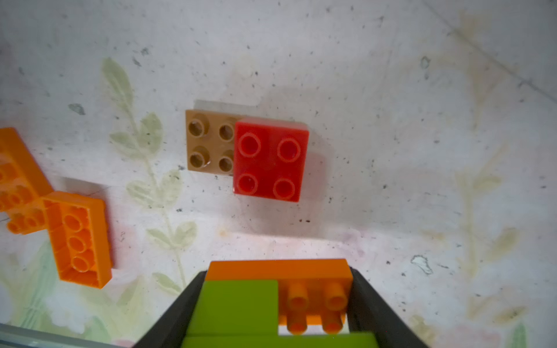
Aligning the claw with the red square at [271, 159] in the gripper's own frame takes 2 millimeters left and 55 millimeters up.
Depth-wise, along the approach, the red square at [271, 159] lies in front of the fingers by 14 millimeters.
